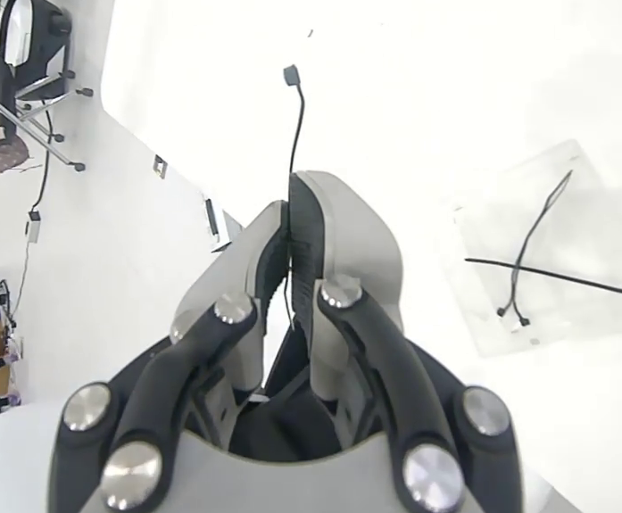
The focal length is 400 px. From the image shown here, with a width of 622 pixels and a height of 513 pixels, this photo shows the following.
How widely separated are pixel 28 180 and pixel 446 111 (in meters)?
4.00

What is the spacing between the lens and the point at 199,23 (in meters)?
0.45

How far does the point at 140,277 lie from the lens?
209.7 centimetres

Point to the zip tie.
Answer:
(299, 123)

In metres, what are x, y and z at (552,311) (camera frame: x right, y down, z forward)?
(0.141, 0.029, 0.250)

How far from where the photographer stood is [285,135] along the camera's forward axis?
37.6cm

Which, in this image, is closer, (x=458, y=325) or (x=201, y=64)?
(x=458, y=325)

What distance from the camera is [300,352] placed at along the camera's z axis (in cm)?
84.6

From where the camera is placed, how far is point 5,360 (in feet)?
12.33

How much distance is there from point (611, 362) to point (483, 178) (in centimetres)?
12.0

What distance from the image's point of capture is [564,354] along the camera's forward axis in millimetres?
250

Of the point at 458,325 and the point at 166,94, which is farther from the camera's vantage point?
the point at 166,94

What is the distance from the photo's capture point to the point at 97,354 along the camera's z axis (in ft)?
8.32

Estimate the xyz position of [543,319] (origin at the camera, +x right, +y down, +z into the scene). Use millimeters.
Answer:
(137, 34, 254)

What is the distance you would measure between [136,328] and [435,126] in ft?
7.24

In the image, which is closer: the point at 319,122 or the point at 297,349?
the point at 319,122

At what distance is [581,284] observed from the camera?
0.24m

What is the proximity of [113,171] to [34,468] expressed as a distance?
223.2 cm
